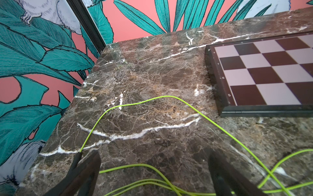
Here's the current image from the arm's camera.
Q: Work out how far left or right the back corner posts at pixel x=86, y=23 is from the claw. Give it in centimeters. Number only. Positive means right.
A: -22.3
Q: Approach-axis distance from fingertips to the back corner posts at pixel x=86, y=23, please. Give it in centimeters. Number only.
A: 36.2
